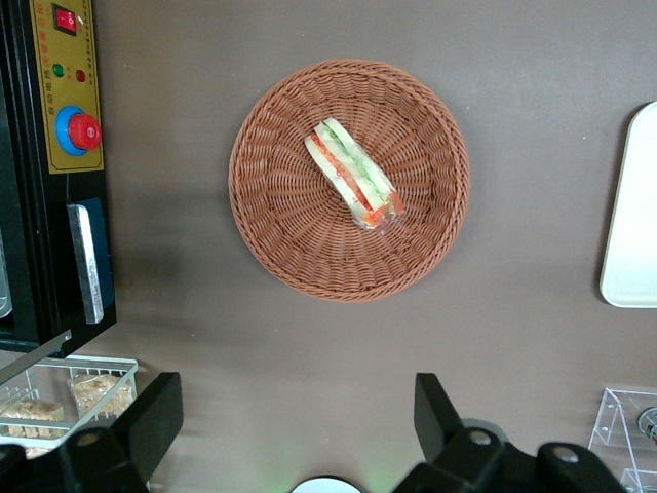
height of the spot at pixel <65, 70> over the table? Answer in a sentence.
Measured up from the table, the spot at pixel <65, 70> is at 0.076 metres.

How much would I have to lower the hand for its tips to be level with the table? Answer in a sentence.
The tool tip's height over the table is 0.400 metres.

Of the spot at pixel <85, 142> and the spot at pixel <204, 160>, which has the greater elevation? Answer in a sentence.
The one that's higher is the spot at pixel <85, 142>.

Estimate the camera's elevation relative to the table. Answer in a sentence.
The camera is 0.539 metres above the table.

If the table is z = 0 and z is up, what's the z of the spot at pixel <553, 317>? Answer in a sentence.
The spot at pixel <553, 317> is 0.000 metres above the table.

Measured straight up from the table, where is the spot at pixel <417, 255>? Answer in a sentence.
The spot at pixel <417, 255> is 0.039 metres above the table.

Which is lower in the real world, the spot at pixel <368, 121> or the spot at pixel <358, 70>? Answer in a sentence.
The one that's lower is the spot at pixel <368, 121>.

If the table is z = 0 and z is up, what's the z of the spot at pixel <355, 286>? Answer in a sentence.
The spot at pixel <355, 286> is 0.044 metres above the table.

